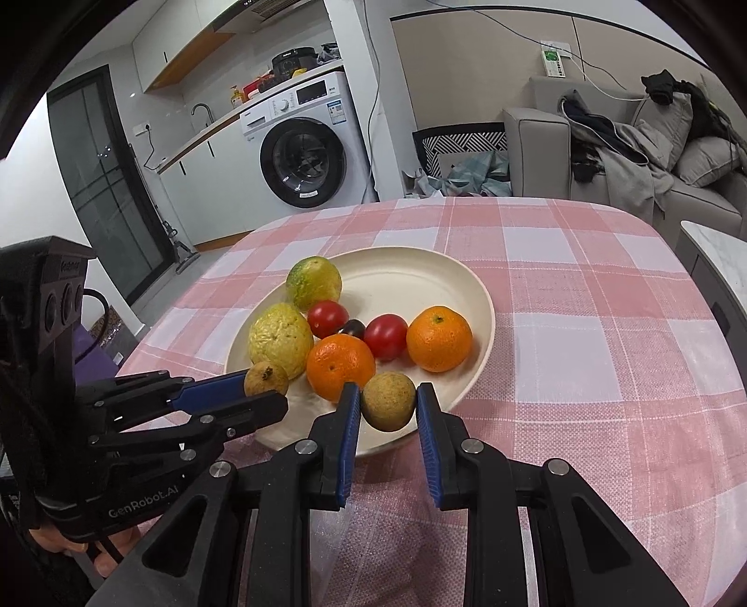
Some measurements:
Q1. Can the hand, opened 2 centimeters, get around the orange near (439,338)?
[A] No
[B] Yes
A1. [A]

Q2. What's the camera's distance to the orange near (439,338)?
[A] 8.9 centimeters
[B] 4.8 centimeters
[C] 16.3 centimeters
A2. [C]

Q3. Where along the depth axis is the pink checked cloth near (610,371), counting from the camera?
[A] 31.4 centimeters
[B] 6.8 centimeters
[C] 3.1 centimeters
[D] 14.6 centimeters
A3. [D]

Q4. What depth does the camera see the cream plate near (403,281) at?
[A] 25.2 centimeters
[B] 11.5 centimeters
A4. [A]

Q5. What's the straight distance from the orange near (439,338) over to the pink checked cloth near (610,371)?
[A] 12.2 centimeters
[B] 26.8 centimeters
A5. [A]

